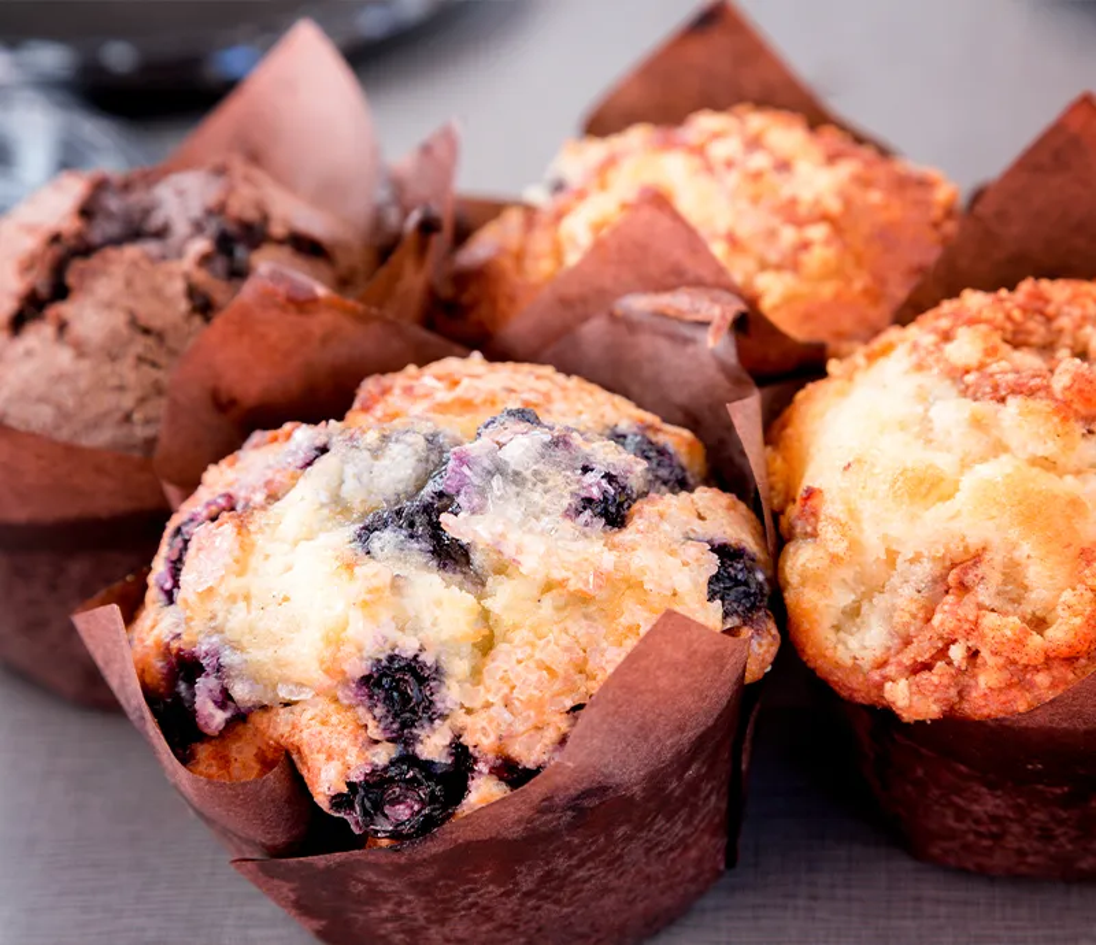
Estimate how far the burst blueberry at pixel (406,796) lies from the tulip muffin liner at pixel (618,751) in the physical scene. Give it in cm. 2.4 cm
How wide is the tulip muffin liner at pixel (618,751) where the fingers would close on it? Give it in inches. 3.4 in
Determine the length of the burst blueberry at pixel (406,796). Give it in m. 0.015 m
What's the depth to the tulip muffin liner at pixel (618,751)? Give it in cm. 21.9 cm
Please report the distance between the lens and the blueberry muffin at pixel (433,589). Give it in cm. 22.5 cm
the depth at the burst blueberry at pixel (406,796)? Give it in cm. 22.0 cm
